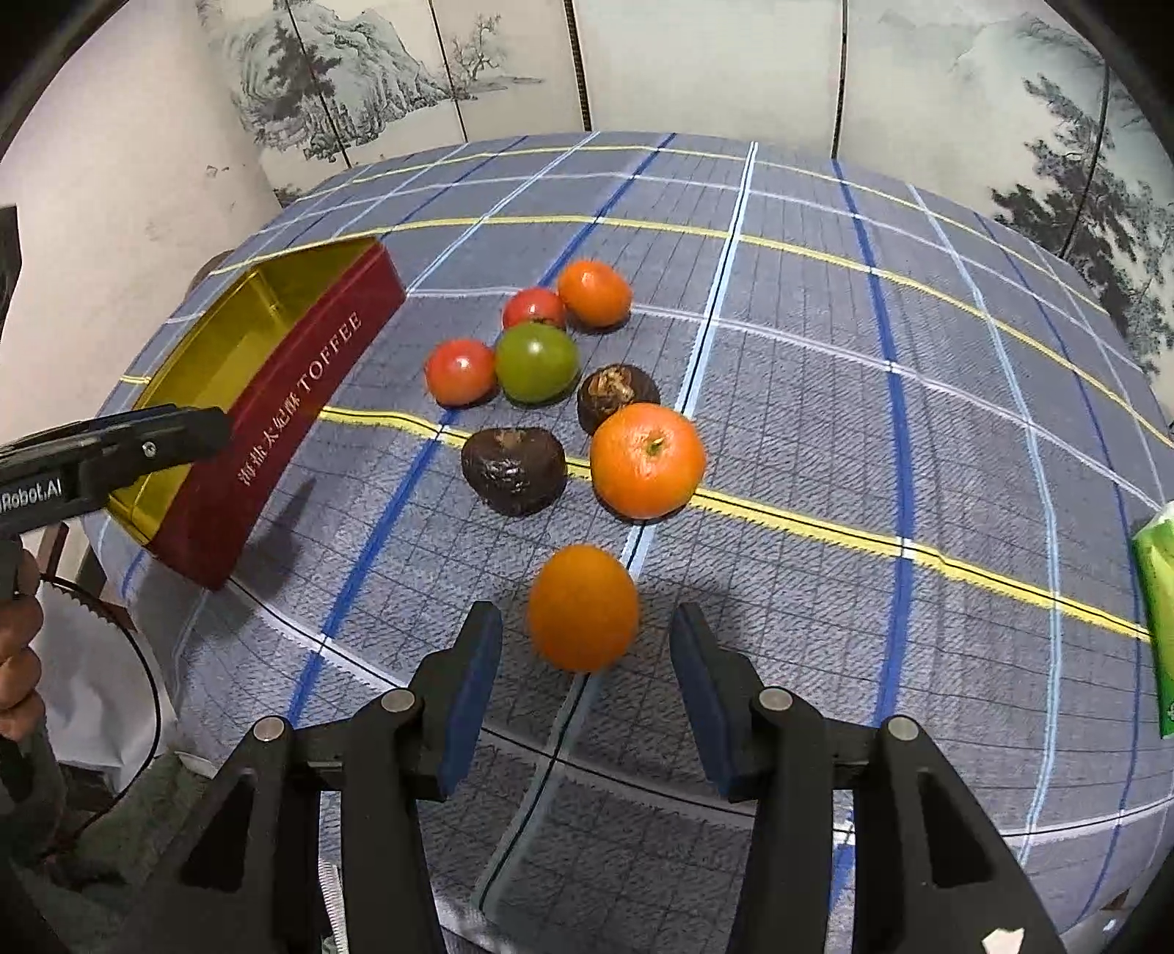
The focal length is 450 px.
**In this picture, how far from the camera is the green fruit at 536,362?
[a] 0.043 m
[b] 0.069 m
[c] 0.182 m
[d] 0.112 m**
[c] 0.182 m

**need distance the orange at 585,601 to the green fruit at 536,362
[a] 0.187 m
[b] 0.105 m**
[b] 0.105 m

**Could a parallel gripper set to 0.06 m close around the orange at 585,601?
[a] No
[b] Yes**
[b] Yes

